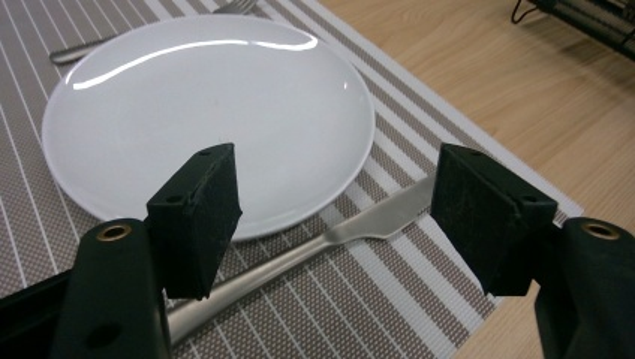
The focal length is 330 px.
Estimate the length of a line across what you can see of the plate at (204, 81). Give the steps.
True size: about 19.5 cm
Opposite edges: (49, 99), (371, 146)
Size in pixels = sqrt((371 - 49)^2 + (146 - 99)^2) = 325 px
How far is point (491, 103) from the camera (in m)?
0.264
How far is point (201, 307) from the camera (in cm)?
14.7
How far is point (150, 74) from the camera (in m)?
0.232
